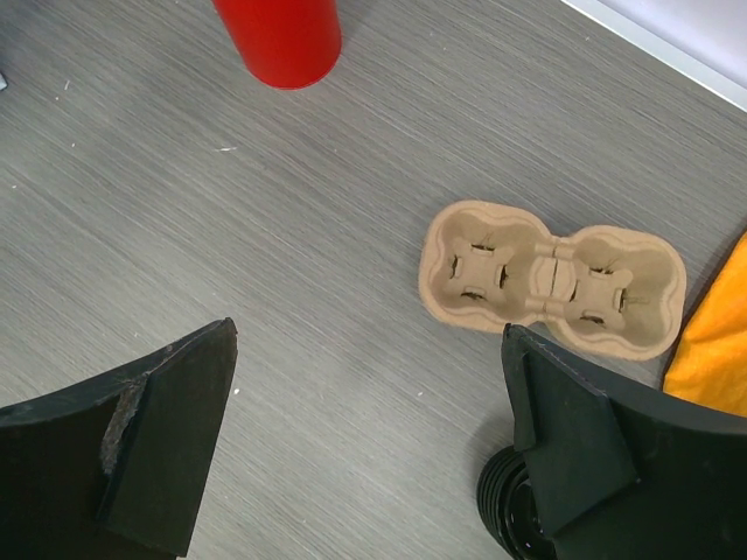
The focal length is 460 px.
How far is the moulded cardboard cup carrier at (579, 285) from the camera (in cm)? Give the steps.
Physical span ≈ 21.5 cm
Opposite edges: (422, 255), (683, 305)
Span in the image = √((683 − 422)² + (305 − 255)²) = 266 px
Depth = focal length × physical span ÷ span in the image = 460 × 21.5 ÷ 266 = 37.2 cm
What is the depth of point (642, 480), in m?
0.071
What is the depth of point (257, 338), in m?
0.438
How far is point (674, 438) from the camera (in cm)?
6.3
